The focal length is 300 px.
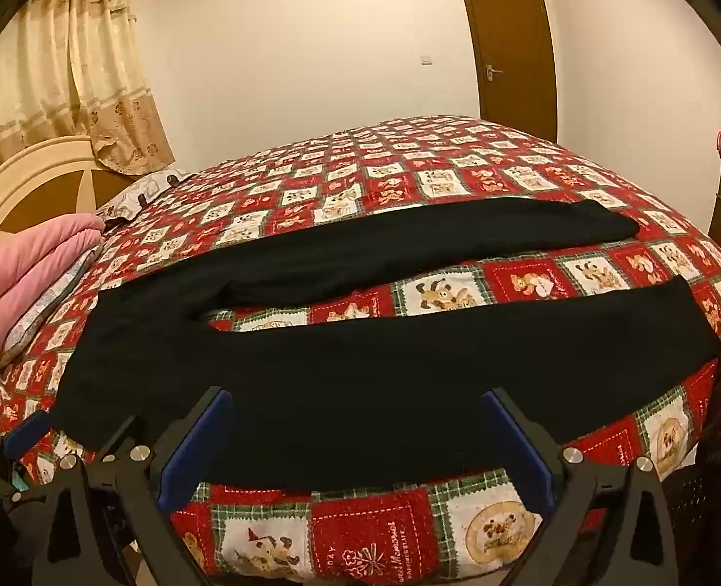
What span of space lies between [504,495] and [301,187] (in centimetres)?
67.2

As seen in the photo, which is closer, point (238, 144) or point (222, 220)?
point (222, 220)

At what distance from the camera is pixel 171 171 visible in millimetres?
1179

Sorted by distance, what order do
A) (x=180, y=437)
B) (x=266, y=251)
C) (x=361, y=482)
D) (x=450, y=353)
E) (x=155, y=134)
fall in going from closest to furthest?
(x=180, y=437), (x=361, y=482), (x=450, y=353), (x=266, y=251), (x=155, y=134)

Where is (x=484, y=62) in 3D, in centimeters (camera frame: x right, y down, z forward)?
(104.2, -194.0, 178.9)

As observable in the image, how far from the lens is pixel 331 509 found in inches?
6.28

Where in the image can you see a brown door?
(512, 52)

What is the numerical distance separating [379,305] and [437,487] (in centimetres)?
16.5

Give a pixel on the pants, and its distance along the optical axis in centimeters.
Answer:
[352,358], 23.2 centimeters

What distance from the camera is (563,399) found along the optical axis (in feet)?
0.576

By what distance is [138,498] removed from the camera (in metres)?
0.043

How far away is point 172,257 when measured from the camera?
0.476m

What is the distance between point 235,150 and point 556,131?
293.6 cm

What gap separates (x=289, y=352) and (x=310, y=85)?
7.645 ft

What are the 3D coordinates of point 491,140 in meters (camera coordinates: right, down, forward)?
(0.404, -0.473, 0.773)

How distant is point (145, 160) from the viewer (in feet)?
4.160

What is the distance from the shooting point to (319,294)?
30.2 centimetres

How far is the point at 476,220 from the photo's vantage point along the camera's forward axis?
0.369m

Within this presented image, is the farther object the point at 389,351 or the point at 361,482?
the point at 389,351
